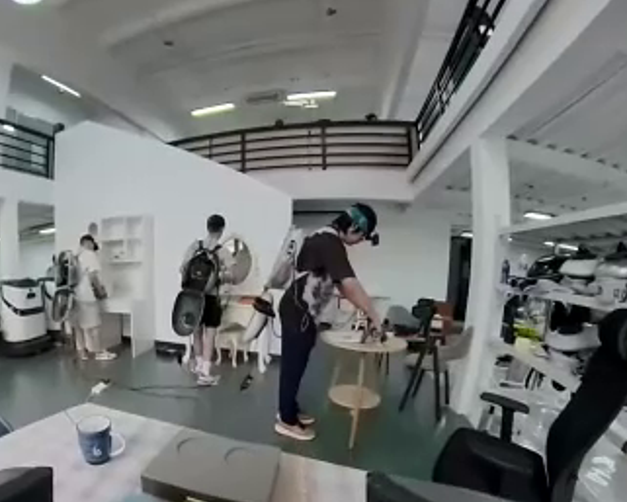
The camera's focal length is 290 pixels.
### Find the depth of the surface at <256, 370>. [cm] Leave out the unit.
283

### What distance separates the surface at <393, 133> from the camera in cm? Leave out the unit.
461

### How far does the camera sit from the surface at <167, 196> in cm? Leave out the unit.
329

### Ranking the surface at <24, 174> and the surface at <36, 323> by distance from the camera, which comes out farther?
surface at <24, 174>

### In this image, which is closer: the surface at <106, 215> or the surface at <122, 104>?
surface at <106, 215>

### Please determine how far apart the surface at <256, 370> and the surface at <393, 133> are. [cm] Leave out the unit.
385

